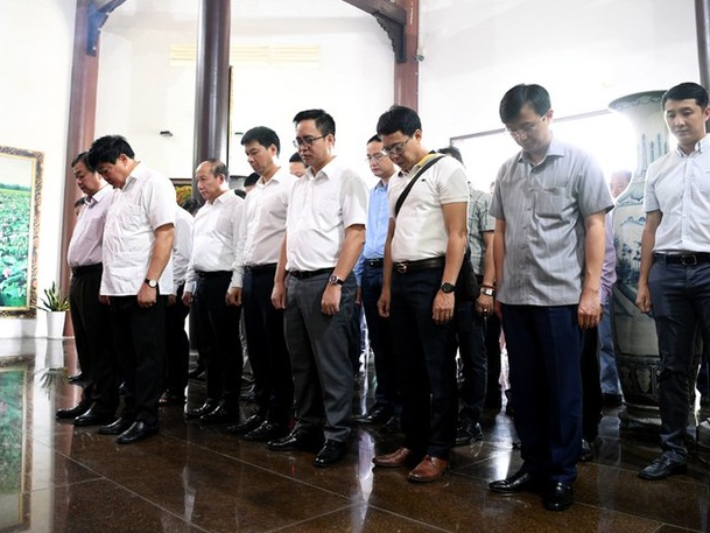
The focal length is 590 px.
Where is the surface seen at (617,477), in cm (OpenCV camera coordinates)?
(95, 77, 216)

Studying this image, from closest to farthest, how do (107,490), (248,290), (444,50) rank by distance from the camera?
(107,490) → (248,290) → (444,50)

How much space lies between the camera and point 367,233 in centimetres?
330

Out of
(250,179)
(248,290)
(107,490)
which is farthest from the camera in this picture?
(250,179)

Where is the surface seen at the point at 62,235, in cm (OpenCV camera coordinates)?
(-396, -43, 780)

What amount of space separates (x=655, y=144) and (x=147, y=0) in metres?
7.73

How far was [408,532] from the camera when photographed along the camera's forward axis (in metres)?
1.63

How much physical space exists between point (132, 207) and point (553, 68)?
6037mm

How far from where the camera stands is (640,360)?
282 centimetres

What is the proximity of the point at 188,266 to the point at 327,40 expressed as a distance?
587 cm

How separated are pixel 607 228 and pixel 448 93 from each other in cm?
550

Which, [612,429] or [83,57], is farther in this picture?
[83,57]

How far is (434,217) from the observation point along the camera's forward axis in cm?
213

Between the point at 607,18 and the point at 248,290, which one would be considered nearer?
the point at 248,290

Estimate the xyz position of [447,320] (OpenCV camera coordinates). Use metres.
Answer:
(0.32, 0.19, 2.05)

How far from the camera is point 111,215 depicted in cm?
269

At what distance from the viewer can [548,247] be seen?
1.91 metres

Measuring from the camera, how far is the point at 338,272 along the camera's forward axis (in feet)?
7.60

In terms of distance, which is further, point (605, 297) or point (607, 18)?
point (607, 18)

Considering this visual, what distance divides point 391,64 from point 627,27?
3.08m

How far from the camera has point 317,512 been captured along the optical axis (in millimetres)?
1764

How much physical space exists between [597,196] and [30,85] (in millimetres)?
7761

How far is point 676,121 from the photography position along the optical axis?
218 cm
